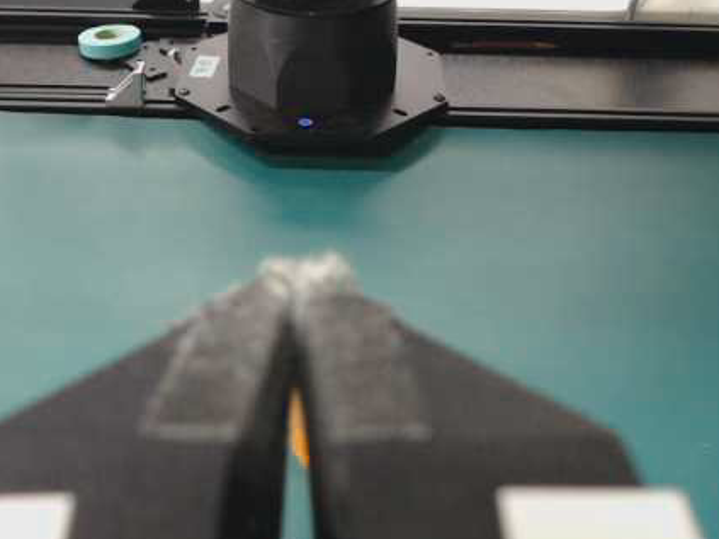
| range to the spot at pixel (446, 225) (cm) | 70.0 |
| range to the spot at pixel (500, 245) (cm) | 68.4 |
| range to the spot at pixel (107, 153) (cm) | 75.5 |
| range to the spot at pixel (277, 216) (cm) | 69.8 |
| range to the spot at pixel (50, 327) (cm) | 60.0 |
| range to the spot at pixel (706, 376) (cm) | 60.0 |
